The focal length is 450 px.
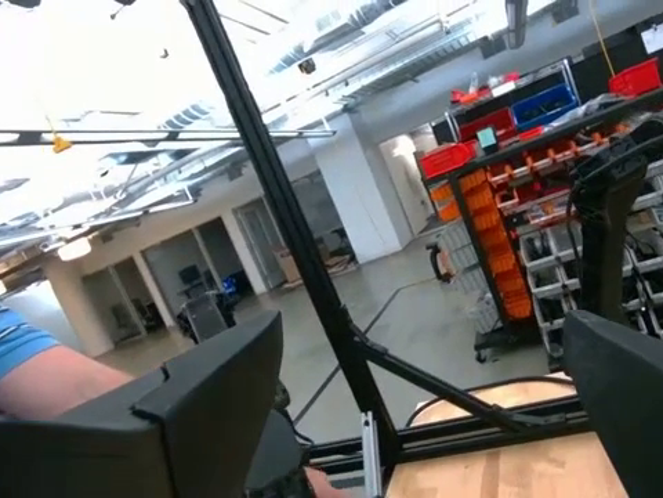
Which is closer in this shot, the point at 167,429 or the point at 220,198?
the point at 167,429

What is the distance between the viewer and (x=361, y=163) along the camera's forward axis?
234.01 inches

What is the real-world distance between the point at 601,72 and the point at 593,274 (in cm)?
493.6

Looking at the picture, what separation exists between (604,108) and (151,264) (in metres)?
5.395

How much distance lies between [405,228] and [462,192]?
3463 millimetres

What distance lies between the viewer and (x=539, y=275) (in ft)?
7.527

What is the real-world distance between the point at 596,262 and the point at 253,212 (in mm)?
5648

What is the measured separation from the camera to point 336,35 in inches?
183.01

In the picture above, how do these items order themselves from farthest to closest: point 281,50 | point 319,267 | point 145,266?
point 145,266 → point 281,50 → point 319,267

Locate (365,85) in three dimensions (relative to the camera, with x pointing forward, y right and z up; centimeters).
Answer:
(574.6, 45.0, 211.1)

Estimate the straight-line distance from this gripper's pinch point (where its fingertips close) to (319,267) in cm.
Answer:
63.5

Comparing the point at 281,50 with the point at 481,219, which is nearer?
the point at 481,219

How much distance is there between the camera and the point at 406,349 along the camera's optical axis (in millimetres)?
3446

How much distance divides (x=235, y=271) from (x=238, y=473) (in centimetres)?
608.2

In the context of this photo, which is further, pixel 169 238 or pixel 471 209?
pixel 169 238

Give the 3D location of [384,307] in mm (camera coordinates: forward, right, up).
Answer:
(4679, 572, -621)

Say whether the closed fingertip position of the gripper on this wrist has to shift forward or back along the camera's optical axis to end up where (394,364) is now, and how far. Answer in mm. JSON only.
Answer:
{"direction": "forward", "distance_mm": 618}

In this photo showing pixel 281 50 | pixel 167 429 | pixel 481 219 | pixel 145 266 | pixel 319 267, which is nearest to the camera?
pixel 167 429

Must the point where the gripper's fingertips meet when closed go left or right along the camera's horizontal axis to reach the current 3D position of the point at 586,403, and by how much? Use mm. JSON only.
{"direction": "right", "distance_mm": 33}

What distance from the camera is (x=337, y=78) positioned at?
18.162 ft

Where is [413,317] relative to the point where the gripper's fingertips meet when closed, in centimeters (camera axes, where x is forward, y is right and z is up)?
(407.0, 76.6, -63.1)

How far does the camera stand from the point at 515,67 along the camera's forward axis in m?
5.239

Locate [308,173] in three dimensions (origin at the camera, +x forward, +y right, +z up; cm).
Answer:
(607.1, -28.7, 100.9)

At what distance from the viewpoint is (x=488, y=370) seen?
2581 mm

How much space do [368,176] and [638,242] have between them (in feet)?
13.518

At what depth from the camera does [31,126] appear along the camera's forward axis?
326.3 centimetres

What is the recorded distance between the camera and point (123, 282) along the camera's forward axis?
590.6cm
